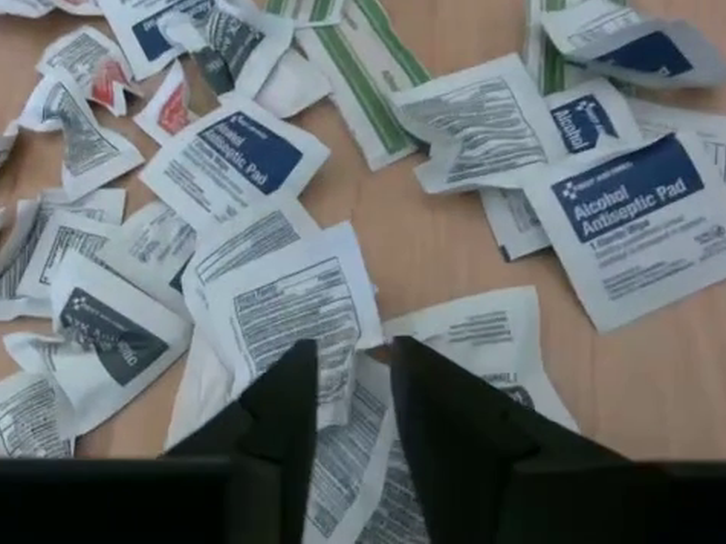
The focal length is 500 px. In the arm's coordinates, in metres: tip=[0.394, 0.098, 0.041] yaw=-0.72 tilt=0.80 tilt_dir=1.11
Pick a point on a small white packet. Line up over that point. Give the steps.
Small white packet: pixel (104, 155)
Spot straight below the gripper: (373, 382)
Gap right in the image ≈ -0.100 m
Gap up in the image ≈ 0.092 m
Image right, in the arm's axes = (cos(yaw), sin(yaw)) = (cos(-0.72), sin(-0.72)) = (0.752, -0.659)
Image up, in the arm's axes = (-sin(yaw), cos(yaw)) = (0.659, 0.752)
Move = gap right * image right + gap up * image up = -0.100 * (0.752, -0.659) + 0.092 * (0.659, 0.752) = (-0.015, 0.135) m
Goal = tip + move = (0.394, 0.098) + (-0.015, 0.135) = (0.379, 0.233) m
Distance to move = sqrt((-0.015)^2 + 0.135^2) = 0.136 m
Lined up to begin with (within 0.02 m)? 0.136 >= 0.02, so no
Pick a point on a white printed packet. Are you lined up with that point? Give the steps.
White printed packet: pixel (239, 156)
Spot straight below the gripper: (373, 382)
Gap right in the image ≈ -0.041 m
Gap up in the image ≈ 0.077 m
Image right, in the arm's axes = (cos(yaw), sin(yaw)) = (cos(-0.72), sin(-0.72)) = (0.752, -0.659)
Image up, in the arm's axes = (-sin(yaw), cos(yaw)) = (0.659, 0.752)
Move = gap right * image right + gap up * image up = -0.041 * (0.752, -0.659) + 0.077 * (0.659, 0.752) = (0.020, 0.085) m
Goal = tip + move = (0.394, 0.098) + (0.020, 0.085) = (0.414, 0.183) m
Distance to move = sqrt(0.020^2 + 0.085^2) = 0.087 m
Lined up (within 0.02 m)? 0.087 >= 0.02, so no
